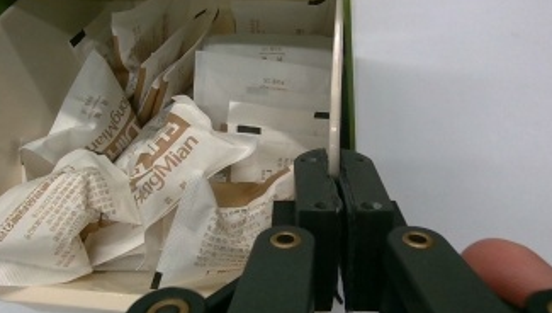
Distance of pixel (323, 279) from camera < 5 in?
Yes

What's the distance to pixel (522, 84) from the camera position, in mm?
232 mm

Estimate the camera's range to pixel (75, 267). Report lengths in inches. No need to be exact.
5 in

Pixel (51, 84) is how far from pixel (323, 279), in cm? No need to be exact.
15 cm

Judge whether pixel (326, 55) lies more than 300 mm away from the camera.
No

